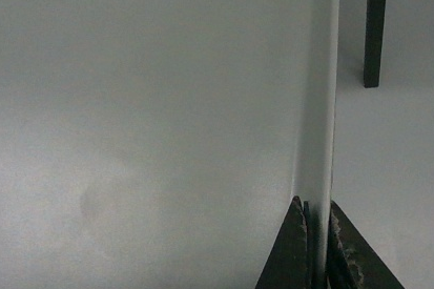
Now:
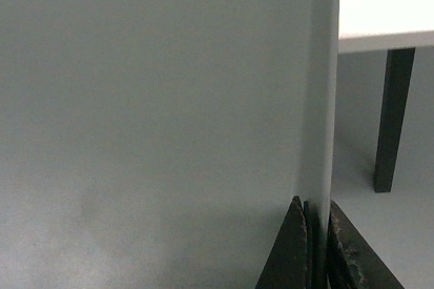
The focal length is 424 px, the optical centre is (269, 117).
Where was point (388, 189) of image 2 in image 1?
[376, 83]
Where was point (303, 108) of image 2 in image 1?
moved
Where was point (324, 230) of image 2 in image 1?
on the gripper
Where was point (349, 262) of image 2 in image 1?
on the gripper
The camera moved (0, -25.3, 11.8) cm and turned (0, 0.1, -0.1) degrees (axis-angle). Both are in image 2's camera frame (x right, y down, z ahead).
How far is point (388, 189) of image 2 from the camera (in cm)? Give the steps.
Same point in image 1: (376, 83)
Lens distortion: small
With the camera's turn undone = (376, 83) rotated by (0, -0.1, 0.1) degrees = (375, 83)
Disparity in y = 83 − 189 = -106 px
Pixels from centre = 83 − 117 = -34 px
Depth = (focal length × move down − pixels from centre × move ahead) ÷ disparity = (424 × (-25.3) − (-34) × 11.8) ÷ (-106) = (-10727.2 − (-401.2)) ÷ (-106) = -10326 ÷ (-106) = 97.4 cm
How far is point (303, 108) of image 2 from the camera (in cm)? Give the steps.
Same point in image 1: it moved, so can't triangulate
Depth ≈ 12.1 cm
